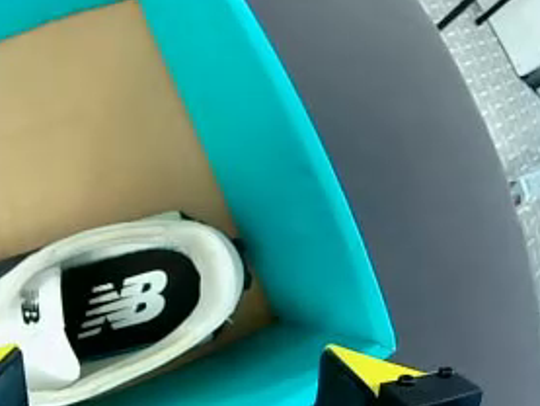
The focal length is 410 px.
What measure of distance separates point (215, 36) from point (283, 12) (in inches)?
7.18

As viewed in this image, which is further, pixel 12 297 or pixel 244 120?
pixel 244 120

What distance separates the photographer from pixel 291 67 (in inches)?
13.76

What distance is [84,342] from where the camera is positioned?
8.29 inches

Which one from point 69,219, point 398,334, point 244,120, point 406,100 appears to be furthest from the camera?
point 406,100

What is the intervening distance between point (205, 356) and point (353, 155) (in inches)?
8.06

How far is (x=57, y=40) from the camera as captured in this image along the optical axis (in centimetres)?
27.5

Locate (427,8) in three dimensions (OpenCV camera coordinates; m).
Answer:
(0.732, -0.821, 1.565)

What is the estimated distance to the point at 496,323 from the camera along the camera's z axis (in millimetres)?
378

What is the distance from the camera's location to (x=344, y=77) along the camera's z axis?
0.366 meters

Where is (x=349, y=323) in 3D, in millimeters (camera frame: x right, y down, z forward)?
(41, 58, 196)

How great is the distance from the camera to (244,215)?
0.917ft

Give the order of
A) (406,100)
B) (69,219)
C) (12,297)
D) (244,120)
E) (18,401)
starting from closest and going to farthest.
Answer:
(18,401) < (12,297) < (244,120) < (69,219) < (406,100)

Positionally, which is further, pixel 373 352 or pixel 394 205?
pixel 394 205

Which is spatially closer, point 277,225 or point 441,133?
point 277,225

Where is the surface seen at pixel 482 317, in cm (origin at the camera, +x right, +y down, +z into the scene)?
(22.4, 11.2, 37.1)

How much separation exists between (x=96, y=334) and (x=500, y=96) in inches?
74.35

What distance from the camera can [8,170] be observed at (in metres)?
0.249

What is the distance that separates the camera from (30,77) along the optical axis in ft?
0.864

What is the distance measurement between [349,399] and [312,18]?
1.169ft

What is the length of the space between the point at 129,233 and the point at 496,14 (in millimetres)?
2084

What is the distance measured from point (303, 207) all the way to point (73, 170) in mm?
169

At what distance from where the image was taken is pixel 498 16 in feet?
5.346
